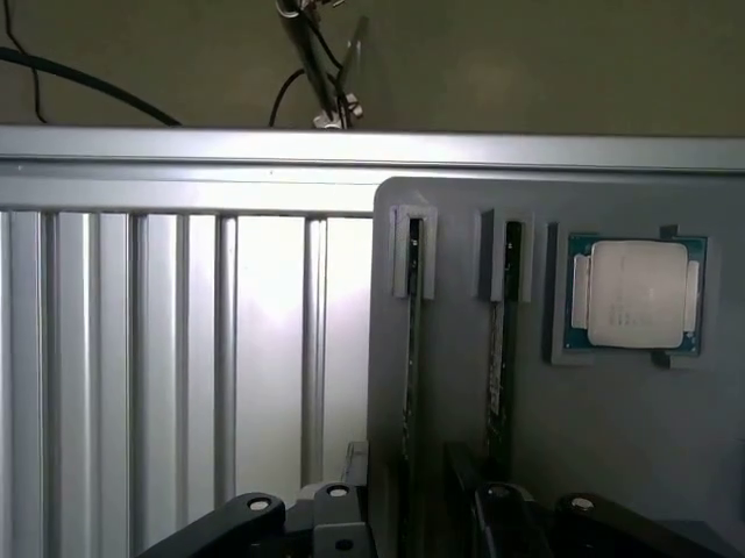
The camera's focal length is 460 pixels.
Q: Please compute the straight-line distance between the processor located at x=637, y=293 and the grey holder located at x=630, y=442. Answer in m. Roughly is fine.
A: 0.07 m
Q: Width of the processor greater than 0.03 m?
A: yes
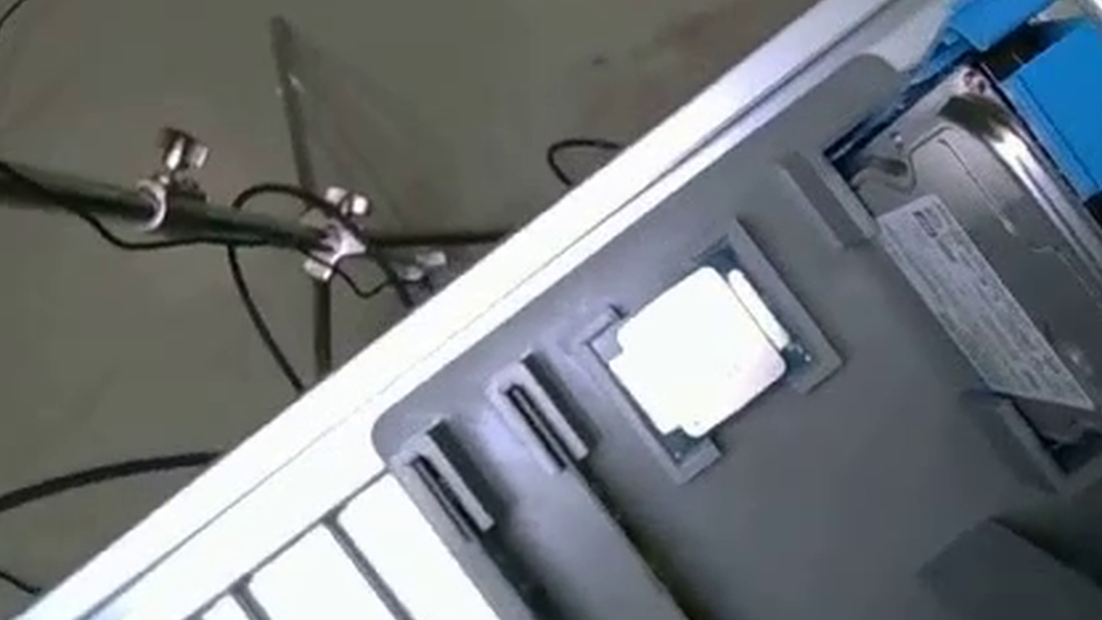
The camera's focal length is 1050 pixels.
Q: Please compute the straight-line distance between the square processor chip located at x=698, y=351 and the hard drive located at x=1029, y=327. Answer in m. Roughly is fine.
A: 0.11 m
Q: Width of the square processor chip greater than 0.09 m?
A: no
